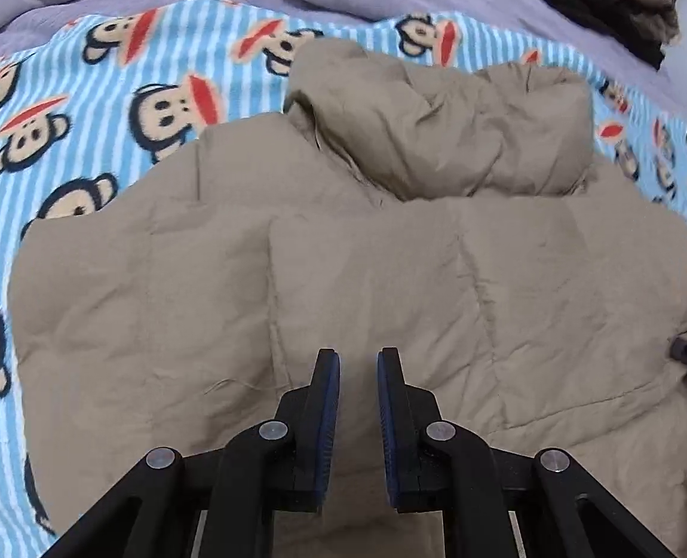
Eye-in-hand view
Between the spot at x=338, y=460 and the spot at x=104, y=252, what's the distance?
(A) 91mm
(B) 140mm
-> (B)
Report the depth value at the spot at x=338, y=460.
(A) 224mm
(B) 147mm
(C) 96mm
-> (B)
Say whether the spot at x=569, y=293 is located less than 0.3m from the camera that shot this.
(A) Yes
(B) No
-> (A)
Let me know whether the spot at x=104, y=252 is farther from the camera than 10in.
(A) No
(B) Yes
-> (A)
